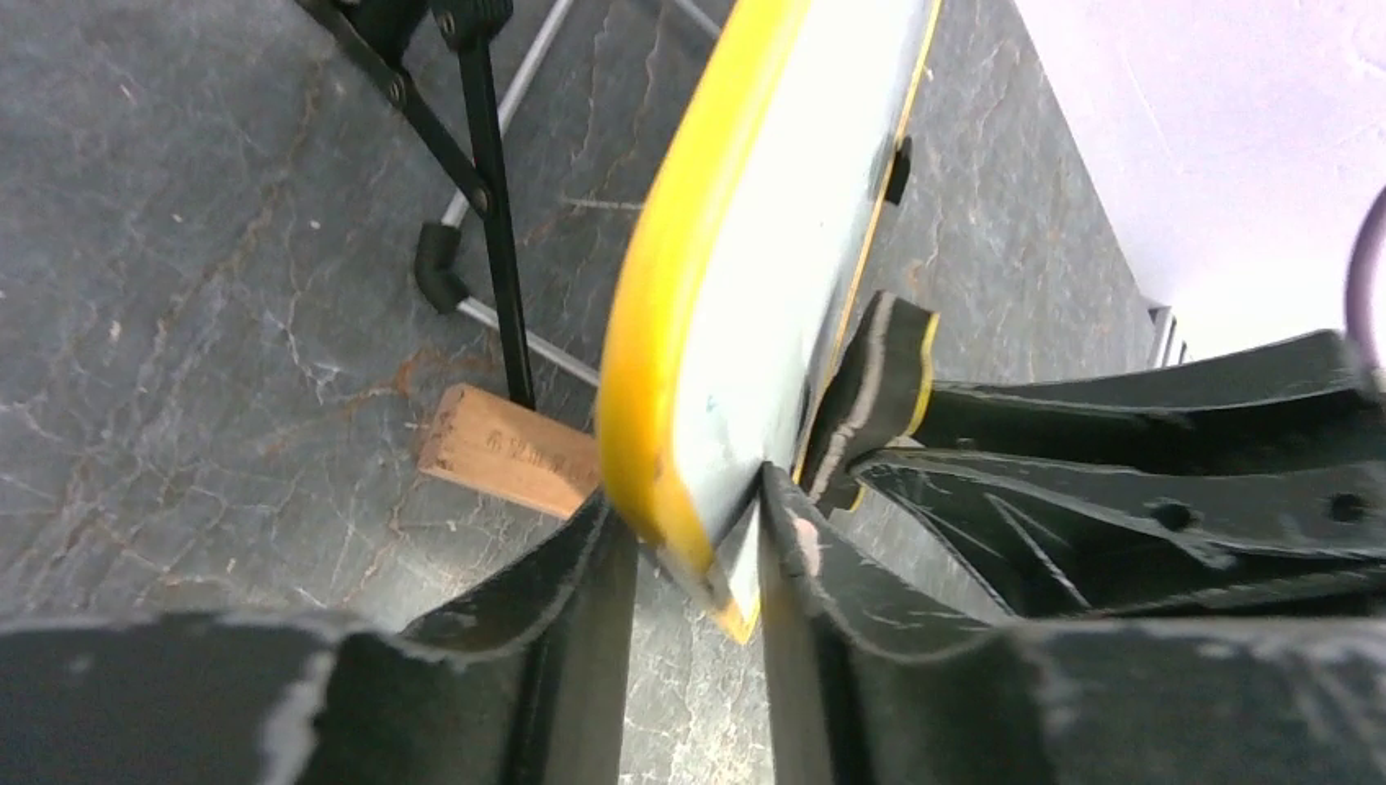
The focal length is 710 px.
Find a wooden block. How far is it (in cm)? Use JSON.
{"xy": [497, 448], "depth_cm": 19.5}
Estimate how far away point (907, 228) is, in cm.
36.4
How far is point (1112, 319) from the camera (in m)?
0.540
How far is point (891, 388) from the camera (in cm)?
17.7
